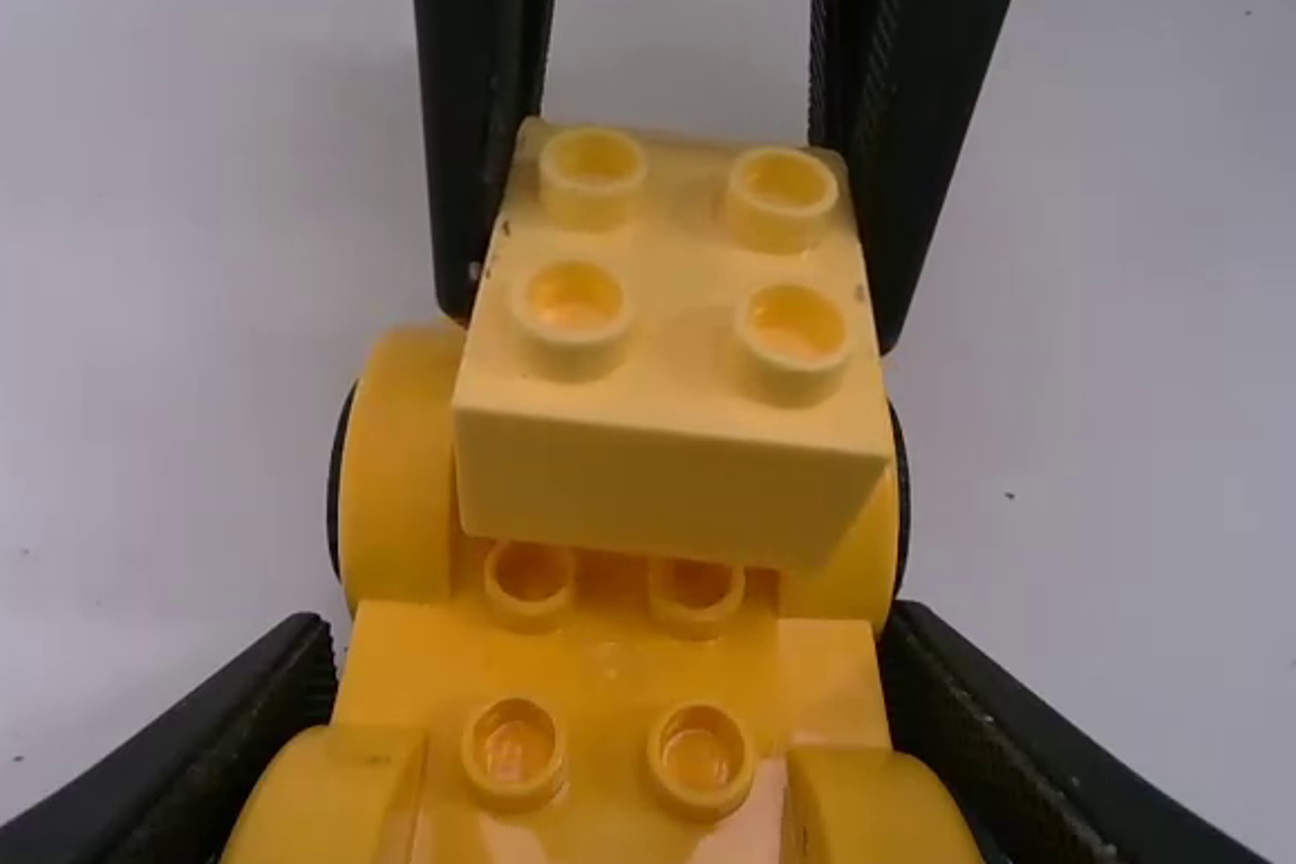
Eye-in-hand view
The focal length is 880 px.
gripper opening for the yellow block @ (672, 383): 0.03 m
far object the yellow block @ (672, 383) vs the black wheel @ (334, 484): the black wheel
